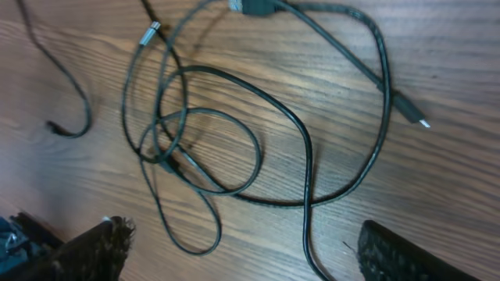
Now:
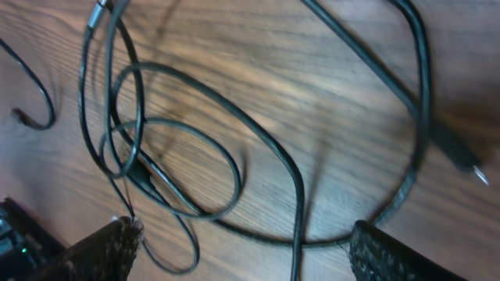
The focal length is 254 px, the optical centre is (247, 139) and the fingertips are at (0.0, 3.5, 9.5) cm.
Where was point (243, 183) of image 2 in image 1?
[261, 158]
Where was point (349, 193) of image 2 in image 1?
[343, 154]
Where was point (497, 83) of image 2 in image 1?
[427, 66]
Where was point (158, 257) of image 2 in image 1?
[181, 242]
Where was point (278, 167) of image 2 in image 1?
[290, 142]
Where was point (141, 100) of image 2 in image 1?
[184, 94]
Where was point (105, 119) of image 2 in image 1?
[153, 111]
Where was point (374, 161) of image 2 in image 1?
[358, 126]
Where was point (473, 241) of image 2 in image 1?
[428, 175]
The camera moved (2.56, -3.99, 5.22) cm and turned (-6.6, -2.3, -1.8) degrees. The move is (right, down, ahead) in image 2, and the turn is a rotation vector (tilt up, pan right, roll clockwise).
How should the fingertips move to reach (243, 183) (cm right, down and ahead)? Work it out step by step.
Same point in image 1: (261, 158)
Lens distortion: small
Without the rotation = (261, 158) rotated by (6.6, 2.3, 1.8) degrees = (271, 129)
Shift in y = 129 - 183 = -54 px
Pixels from centre = 129 - 139 = -10 px
Depth = (focal length * move down - pixels from centre * move ahead) / shift = (254 * (-3.99) - (-10) * 5.22) / (-54) = (-1013.46 - (-52.2)) / (-54) = -961.26 / (-54) = 17.8 cm
Right of the camera = (x - centre x) * depth / focal length = (243 - 247) * 17.8 / 254 = -0.3 cm
Down from the camera = (y - centre y) * depth / focal length = (183 - 139) * 17.8 / 254 = 3.1 cm
From the fingertips = (right, down, depth) - fingertips = (-0.3, 3.1, 17.8) - (0.0, 3.5, 9.5) = (-0.3, -0.4, 8.3) cm
Between the fingers? no
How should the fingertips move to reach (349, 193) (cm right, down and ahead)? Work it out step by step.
Same point in image 1: (343, 154)
Lens distortion: small
Without the rotation = (343, 154) rotated by (6.6, 2.3, 1.8) degrees = (355, 128)
Shift in y = 128 - 193 = -65 px
Pixels from centre = 128 - 139 = -11 px
Depth = (focal length * move down - pixels from centre * move ahead) / shift = (254 * (-3.99) - (-11) * 5.22) / (-65) = (-1013.46 - (-57.42)) / (-65) = -956.04 / (-65) = 14.7 cm
Right of the camera = (x - centre x) * depth / focal length = (349 - 247) * 14.7 / 254 = 5.9 cm
Down from the camera = (y - centre y) * depth / focal length = (193 - 139) * 14.7 / 254 = 3.1 cm
From the fingertips = (right, down, depth) - fingertips = (5.9, 3.1, 14.7) - (0.0, 3.5, 9.5) = (5.9, -0.4, 5.2) cm
Between the fingers? no
